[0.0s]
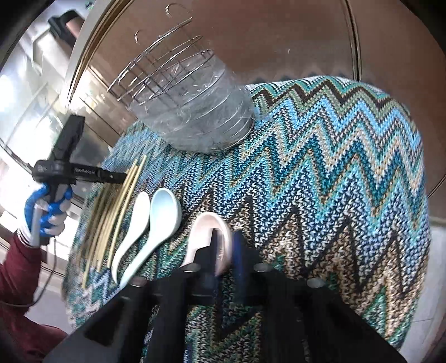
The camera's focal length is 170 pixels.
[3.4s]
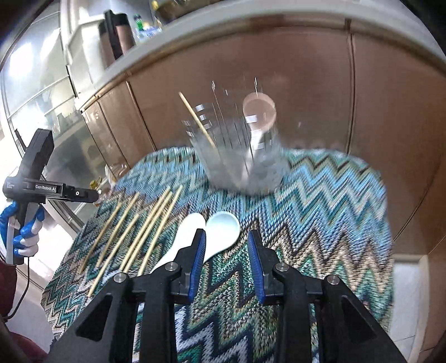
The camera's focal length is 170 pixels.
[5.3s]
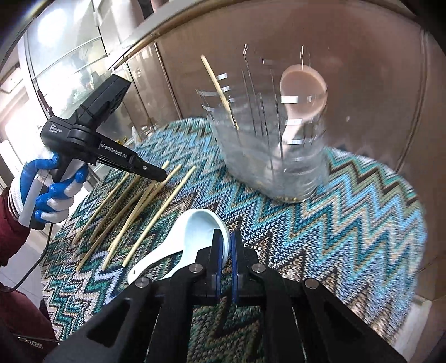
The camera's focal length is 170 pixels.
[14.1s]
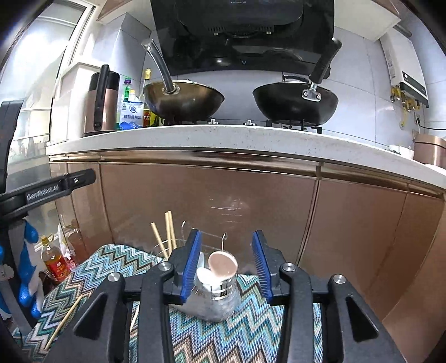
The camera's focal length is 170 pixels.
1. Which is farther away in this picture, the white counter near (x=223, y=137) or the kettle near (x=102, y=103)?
The kettle is the farther one.
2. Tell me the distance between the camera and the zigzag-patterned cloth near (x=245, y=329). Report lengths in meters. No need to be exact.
0.24 meters from the camera.
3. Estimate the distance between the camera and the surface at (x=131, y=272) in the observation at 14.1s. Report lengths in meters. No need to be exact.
Somewhere near 0.35 meters.
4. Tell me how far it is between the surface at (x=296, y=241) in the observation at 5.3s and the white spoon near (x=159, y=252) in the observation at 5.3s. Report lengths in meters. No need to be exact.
Roughly 0.16 meters.
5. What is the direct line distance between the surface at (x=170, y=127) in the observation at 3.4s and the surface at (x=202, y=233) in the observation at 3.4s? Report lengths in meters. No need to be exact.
Somewhere around 0.44 meters.
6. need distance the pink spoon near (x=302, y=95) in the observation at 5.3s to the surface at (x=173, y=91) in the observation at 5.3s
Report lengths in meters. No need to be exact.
Somewhere around 0.43 meters.
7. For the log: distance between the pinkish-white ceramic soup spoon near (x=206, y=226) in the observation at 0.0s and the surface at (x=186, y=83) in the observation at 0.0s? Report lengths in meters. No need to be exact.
The distance is about 0.11 meters.
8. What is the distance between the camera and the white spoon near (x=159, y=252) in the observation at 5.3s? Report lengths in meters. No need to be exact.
About 0.19 meters.
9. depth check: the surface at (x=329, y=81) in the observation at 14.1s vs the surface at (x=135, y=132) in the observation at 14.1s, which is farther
The surface at (x=329, y=81) in the observation at 14.1s is deeper.
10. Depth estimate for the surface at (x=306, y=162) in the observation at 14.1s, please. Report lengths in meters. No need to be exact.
The camera is 0.30 meters from the surface at (x=306, y=162) in the observation at 14.1s.
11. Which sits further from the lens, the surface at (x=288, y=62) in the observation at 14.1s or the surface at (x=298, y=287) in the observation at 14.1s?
That would be the surface at (x=288, y=62) in the observation at 14.1s.
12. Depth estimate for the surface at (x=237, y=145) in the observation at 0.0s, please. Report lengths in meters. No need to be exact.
That's 0.18 meters.
